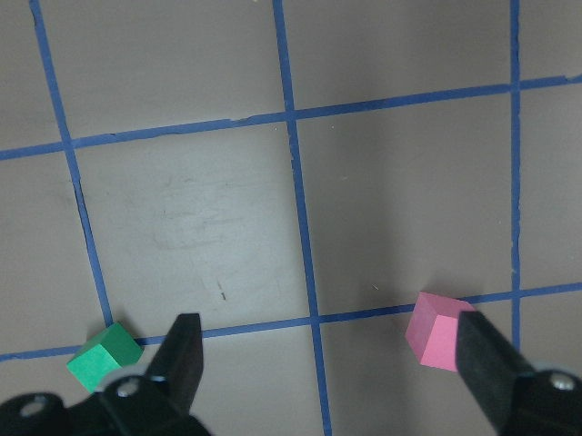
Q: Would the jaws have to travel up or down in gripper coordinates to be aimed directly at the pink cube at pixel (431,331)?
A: down
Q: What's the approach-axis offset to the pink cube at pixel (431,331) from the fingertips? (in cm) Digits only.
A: 26.4
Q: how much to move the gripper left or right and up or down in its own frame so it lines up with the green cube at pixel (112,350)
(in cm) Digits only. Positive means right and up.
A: [-21.9, -16.5]
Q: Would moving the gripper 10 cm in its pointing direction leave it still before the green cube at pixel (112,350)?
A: yes
